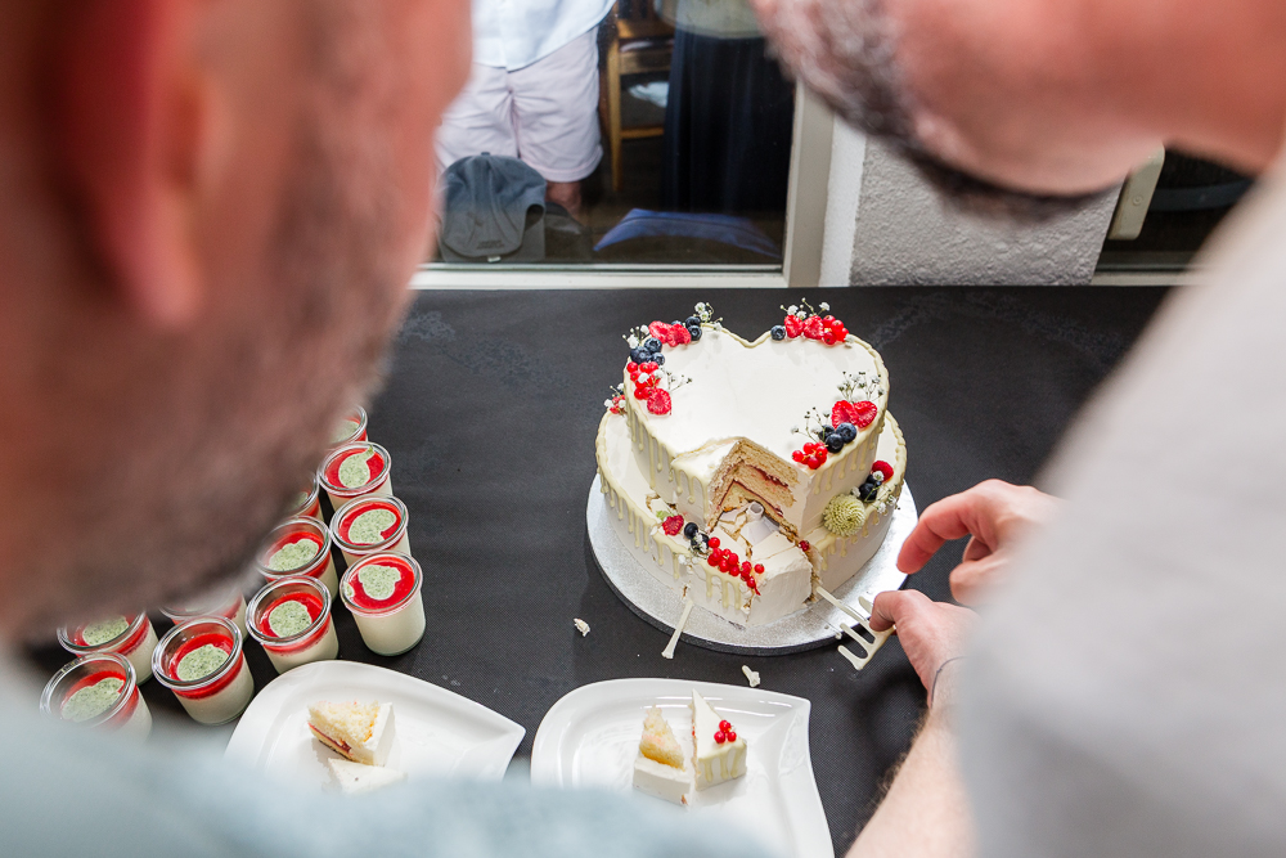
The distance from the camera to pixel (543, 417) exceeds that to the panna cotta dessert near (99, 696) by 10 inches.
The depth of the slice of cake on plate near (661, 760) is 34 inches.
From where the picture was taken, the cut cake slice near (354, 730) is about 35 inches away.
Of the white frosted cake near (751, 461) and pixel (574, 400), the camera is closer to the white frosted cake near (751, 461).
The scene depth at the oval white plate near (417, 726) is 36 inches.
The picture puts the cake stand base near (724, 630) at a depth of 38 inches.
Pixel (345, 652) sits 38 inches from the camera.
A straight line from the cut cake slice near (354, 730) to the white frosted cake near (751, 461) would be 15 inches long.
